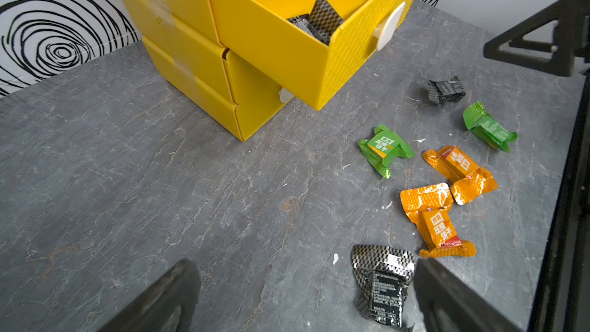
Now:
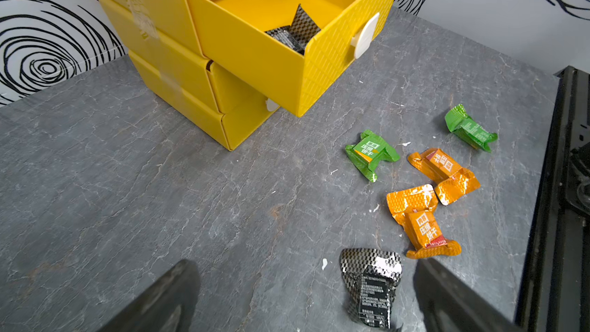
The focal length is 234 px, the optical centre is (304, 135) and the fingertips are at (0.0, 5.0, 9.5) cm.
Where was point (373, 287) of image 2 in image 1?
[384, 285]
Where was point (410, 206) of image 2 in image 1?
[424, 204]
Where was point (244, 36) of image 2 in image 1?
[266, 24]
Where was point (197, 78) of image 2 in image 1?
[212, 66]
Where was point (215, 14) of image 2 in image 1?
[235, 0]
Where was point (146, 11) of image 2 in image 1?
out of view
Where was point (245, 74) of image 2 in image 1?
[264, 64]
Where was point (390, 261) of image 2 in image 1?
[403, 259]
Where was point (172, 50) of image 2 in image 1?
[188, 37]
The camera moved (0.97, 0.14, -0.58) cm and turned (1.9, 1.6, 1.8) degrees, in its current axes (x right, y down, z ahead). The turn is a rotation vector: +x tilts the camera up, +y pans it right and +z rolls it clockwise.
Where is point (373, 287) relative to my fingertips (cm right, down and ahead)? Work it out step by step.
Match in image 1: (384, 285)
Lens distortion: small, but non-square pixels can throw off triangulation
Depth: about 24.9 cm
Right of the camera: about 7.3 cm
Down from the camera: about 15.1 cm
From the fingertips = (right, down, depth) - fingertips = (7.3, 15.1, 24.9) - (0.0, 5.0, 9.5) = (7.3, 10.1, 15.4) cm
Between the fingers? no
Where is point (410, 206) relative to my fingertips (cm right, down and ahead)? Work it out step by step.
Match in image 1: (424, 204)
Lens distortion: small
With the camera's turn undone = (424, 204) rotated by (-1.9, -1.6, -1.8) degrees = (419, 208)
Disparity in x = 419 - 410 = 9 px, too small to triangulate
Depth: about 31.1 cm
Right of the camera: about 14.0 cm
Down from the camera: about 8.7 cm
From the fingertips = (right, down, depth) - fingertips = (14.0, 8.7, 31.1) - (0.0, 5.0, 9.5) = (14.0, 3.7, 21.6) cm
Between the fingers? no
